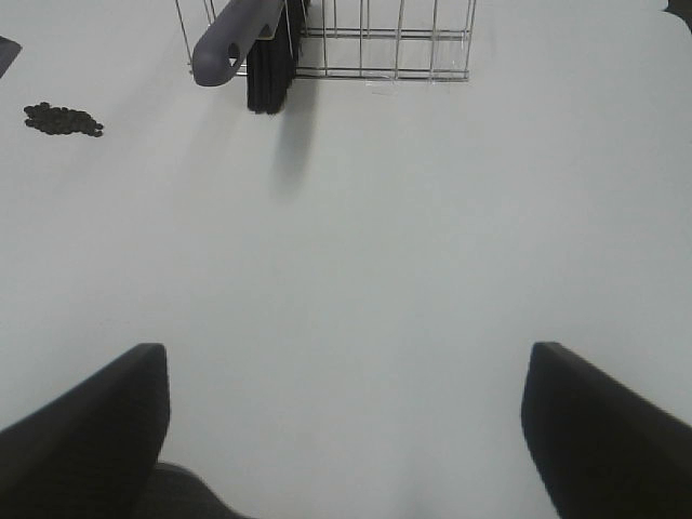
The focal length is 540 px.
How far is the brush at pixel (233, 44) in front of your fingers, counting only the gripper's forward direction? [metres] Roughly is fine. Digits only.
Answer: 0.32
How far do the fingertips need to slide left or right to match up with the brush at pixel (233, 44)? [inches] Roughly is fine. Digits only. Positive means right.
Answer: -3
